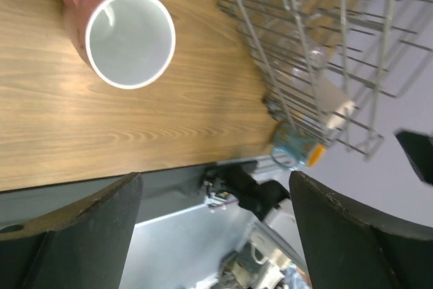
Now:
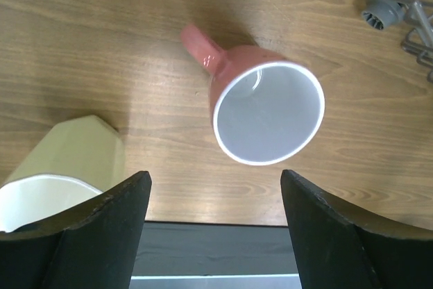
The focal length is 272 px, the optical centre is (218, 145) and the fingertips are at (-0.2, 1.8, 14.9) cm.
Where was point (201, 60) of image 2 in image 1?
out of view
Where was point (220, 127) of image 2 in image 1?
[91, 53]
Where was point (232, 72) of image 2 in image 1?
[94, 0]
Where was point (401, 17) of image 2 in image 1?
out of view
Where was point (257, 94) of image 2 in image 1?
[116, 32]
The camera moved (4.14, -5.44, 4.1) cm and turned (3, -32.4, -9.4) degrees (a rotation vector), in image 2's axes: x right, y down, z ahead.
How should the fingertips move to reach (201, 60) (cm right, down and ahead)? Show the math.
In image 1: out of view, so can't triangulate
Depth: about 18.3 cm
Right of the camera = (x - centre x) * depth / focal length = (201 - 218) * 18.3 / 272 = -1.1 cm
Down from the camera = (y - centre y) * depth / focal length = (60 - 145) * 18.3 / 272 = -5.7 cm
Offset = (right, down, depth) - fingertips = (-1.1, -5.7, 18.3) - (-0.2, 1.8, 14.9) = (-0.9, -7.5, 3.4) cm
Between the fingers? no
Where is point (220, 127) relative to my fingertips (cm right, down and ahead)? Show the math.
In image 1: (91, 53)
Lens distortion: small
With the camera's turn undone = (91, 53) rotated by (-3, 32.4, 9.4) degrees = (267, 69)
Parallax in y = 69 - 127 = -58 px
Pixels from centre = 69 - 145 = -76 px
Depth = (focal length * move down - pixels from centre * move ahead) / parallax = (272 * (-5.44) - (-76) * 4.1) / (-58) = (-1479.68 - (-311.6)) / (-58) = -1168.08 / (-58) = 20.1 cm
Right of the camera = (x - centre x) * depth / focal length = (220 - 218) * 20.1 / 272 = 0.1 cm
Down from the camera = (y - centre y) * depth / focal length = (127 - 145) * 20.1 / 272 = -1.3 cm
Offset = (right, down, depth) - fingertips = (0.1, -1.3, 20.1) - (-0.2, 1.8, 14.9) = (0.3, -3.1, 5.2) cm
Between the fingers? no
